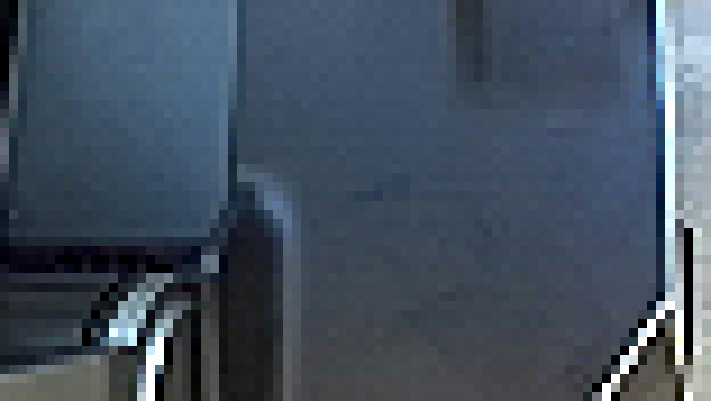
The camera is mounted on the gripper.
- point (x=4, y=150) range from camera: 56 centimeters.
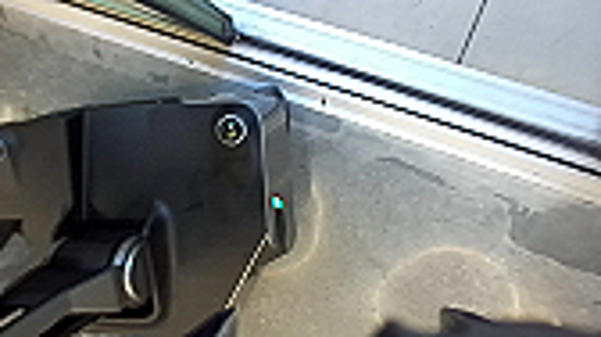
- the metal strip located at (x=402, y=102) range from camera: 77 centimeters.
